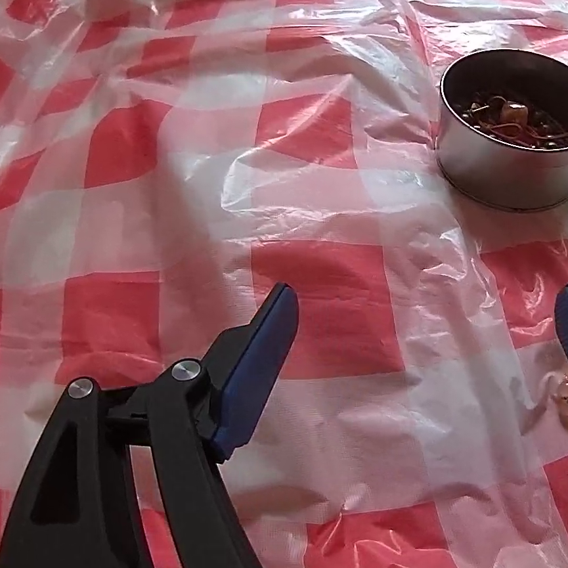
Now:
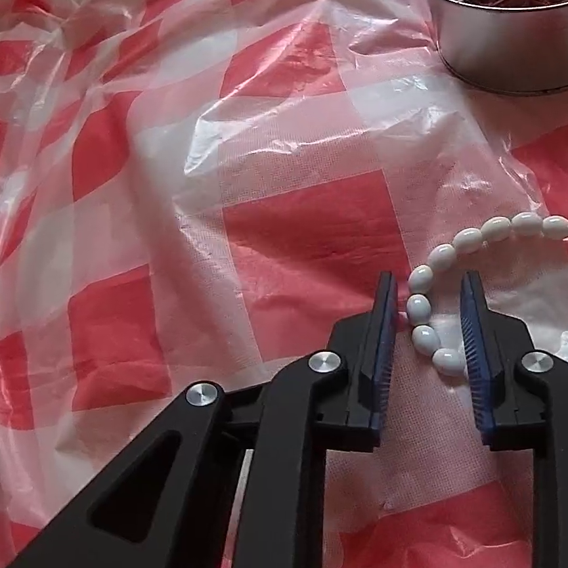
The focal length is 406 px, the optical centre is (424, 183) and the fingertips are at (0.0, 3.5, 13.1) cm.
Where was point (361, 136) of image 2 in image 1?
[369, 214]
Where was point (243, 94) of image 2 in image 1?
[274, 149]
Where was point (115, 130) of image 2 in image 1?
[140, 134]
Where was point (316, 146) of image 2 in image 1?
[333, 215]
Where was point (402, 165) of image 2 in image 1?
[396, 246]
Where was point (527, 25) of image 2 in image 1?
[515, 158]
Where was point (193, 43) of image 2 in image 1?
[222, 74]
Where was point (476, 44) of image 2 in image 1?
[470, 160]
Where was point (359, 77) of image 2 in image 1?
[369, 159]
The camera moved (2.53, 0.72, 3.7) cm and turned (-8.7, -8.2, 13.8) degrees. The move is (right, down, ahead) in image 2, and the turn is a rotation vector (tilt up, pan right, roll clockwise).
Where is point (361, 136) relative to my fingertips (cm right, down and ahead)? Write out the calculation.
Match in image 1: (369, 214)
Lens distortion: small
Without the rotation = (369, 214) rotated by (8.7, 8.2, -13.8) degrees = (429, 158)
Disparity in x = 429 - 361 = 68 px
Pixels from centre = 429 - 424 = 5 px
Depth = (focal length * move right - pixels from centre * move ahead) / disparity = (406 * 2.53 - 5 * 3.7) / 68 = (1027.18 - 18.5) / 68 = 1008.68 / 68 = 14.8 cm
Right of the camera = (x - centre x) * depth / focal length = (361 - 424) * 14.8 / 406 = -2.3 cm
Down from the camera = (y - centre y) * depth / focal length = (136 - 183) * 14.8 / 406 = -1.7 cm
From the fingertips = (right, down, depth) - fingertips = (-2.3, -1.7, 14.8) - (0.0, 3.5, 13.1) = (-2.3, -5.2, 1.7) cm
Would the fingertips close on that exact spot? no
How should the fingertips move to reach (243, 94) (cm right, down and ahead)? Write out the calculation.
Match in image 1: (274, 149)
Lens distortion: too large to triangulate
Depth ~ 15.7 cm
Right of the camera ~ -7.7 cm
Down from the camera ~ -3.8 cm
From the fingertips = (right, down, depth) - fingertips = (-7.7, -3.8, 15.7) - (0.0, 3.5, 13.1) = (-7.7, -7.3, 2.6) cm
Would the fingertips close on that exact spot? no
